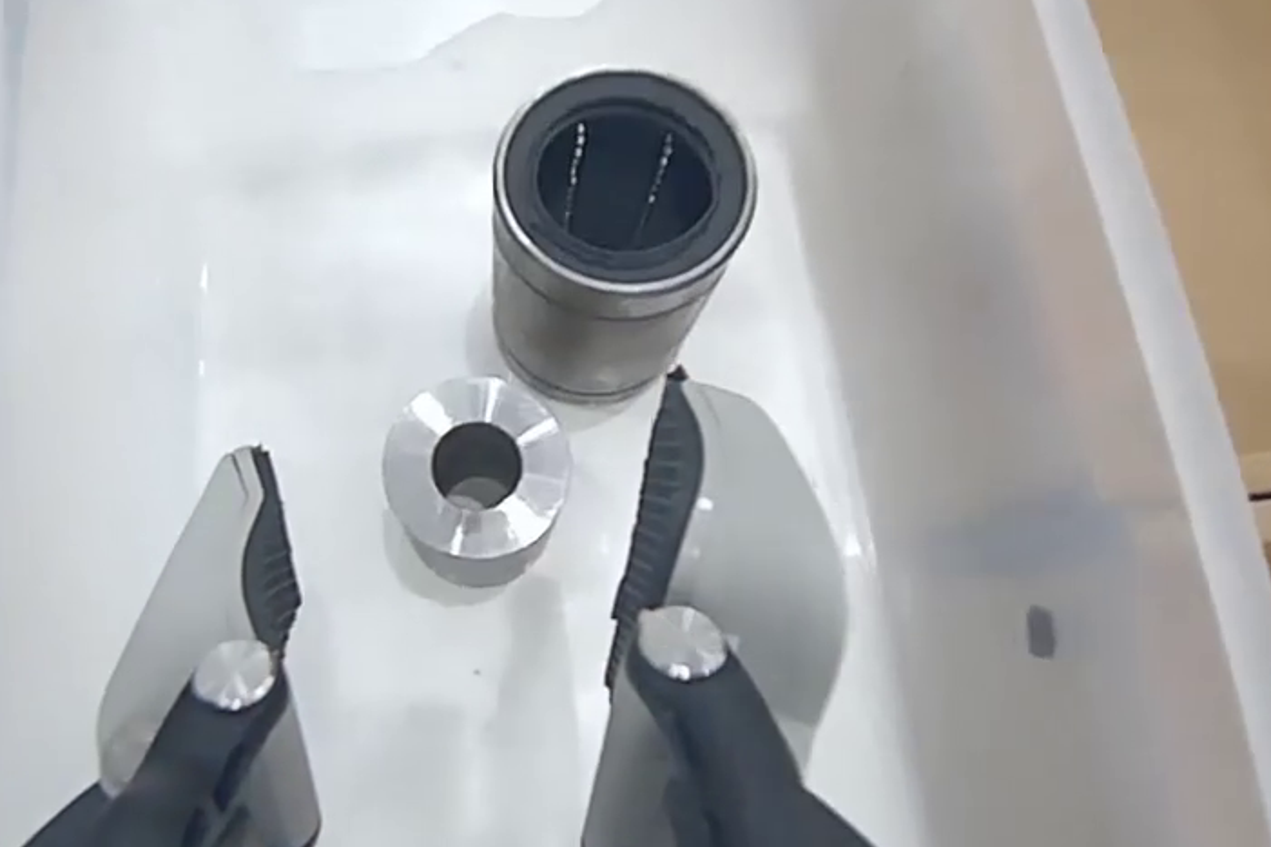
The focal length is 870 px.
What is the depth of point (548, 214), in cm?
16.5
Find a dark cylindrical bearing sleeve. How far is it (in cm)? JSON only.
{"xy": [620, 258], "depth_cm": 16.3}
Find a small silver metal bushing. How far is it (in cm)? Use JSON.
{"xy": [475, 512], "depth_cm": 17.2}
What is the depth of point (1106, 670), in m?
0.14
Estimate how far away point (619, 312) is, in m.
0.17
